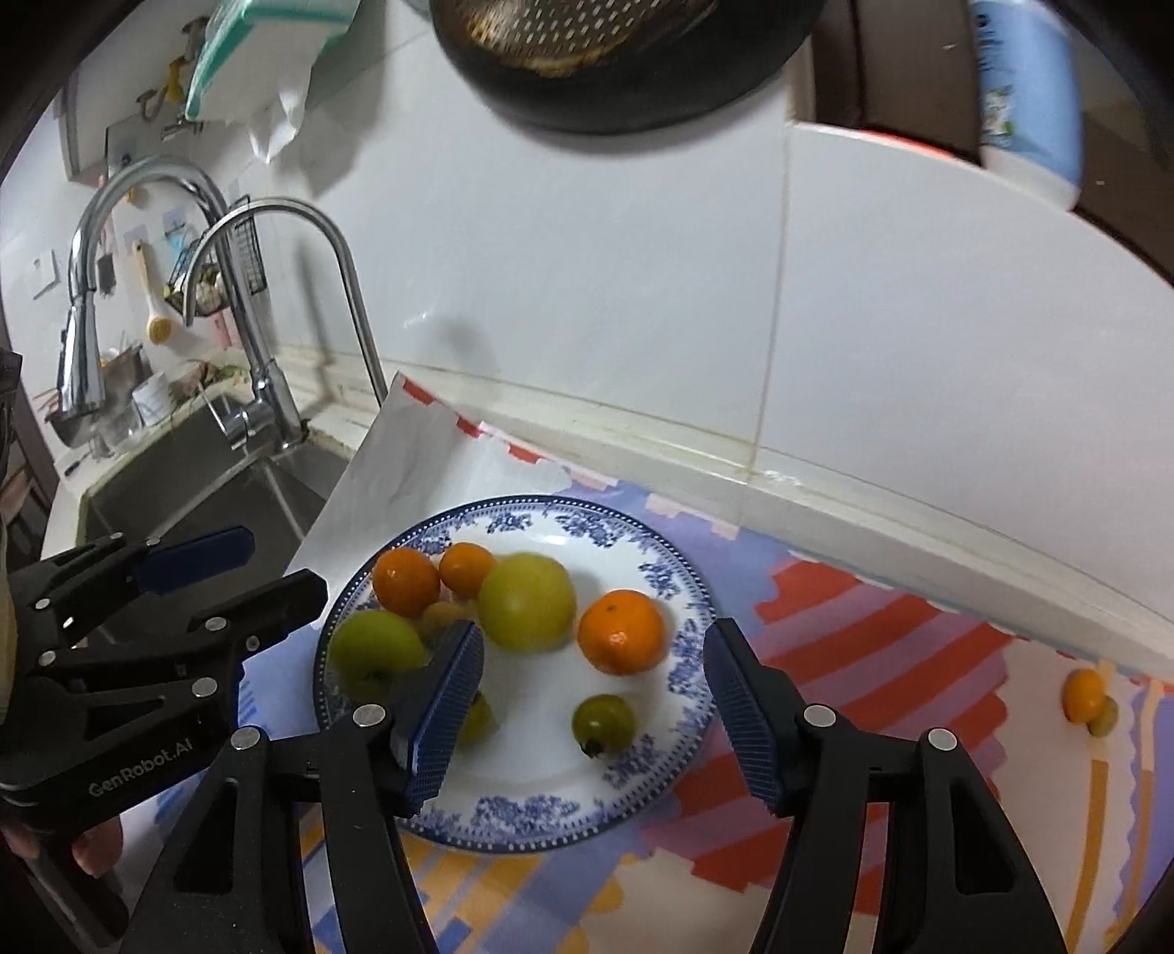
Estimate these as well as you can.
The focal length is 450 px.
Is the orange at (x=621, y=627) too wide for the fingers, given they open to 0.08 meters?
no
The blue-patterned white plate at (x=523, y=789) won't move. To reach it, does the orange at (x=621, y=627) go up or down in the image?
down
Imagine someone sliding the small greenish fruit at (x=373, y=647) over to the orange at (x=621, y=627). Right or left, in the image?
right
